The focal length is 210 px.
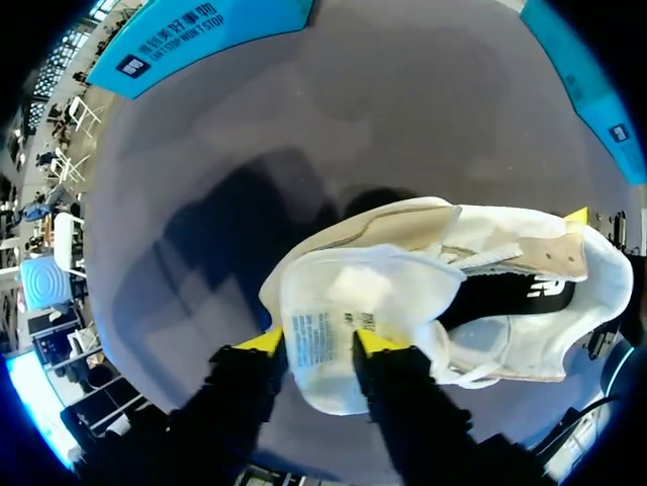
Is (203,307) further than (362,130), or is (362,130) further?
(203,307)

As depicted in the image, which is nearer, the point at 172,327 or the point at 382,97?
the point at 382,97

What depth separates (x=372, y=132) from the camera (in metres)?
0.150

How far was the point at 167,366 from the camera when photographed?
0.738 ft

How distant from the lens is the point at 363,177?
6.08 inches

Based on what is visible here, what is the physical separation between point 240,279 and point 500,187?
0.247 metres

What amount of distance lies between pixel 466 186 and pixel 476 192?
1.1 centimetres

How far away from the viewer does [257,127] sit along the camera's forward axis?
16.7 centimetres

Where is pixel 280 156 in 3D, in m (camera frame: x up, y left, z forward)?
(0.076, 0.034, 0.165)

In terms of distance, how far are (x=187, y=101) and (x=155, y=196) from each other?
0.128 meters

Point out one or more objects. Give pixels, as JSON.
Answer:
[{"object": "soft white tongue", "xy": [344, 305]}]

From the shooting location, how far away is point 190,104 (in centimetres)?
18.1

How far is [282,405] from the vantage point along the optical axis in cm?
18.7

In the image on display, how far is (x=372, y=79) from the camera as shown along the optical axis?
14.4 cm

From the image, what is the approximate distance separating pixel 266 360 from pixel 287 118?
0.180m

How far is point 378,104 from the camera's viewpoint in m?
0.146

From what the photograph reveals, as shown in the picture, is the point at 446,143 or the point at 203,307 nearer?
the point at 446,143

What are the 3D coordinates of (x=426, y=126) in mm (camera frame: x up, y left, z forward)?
(100, -86, 140)
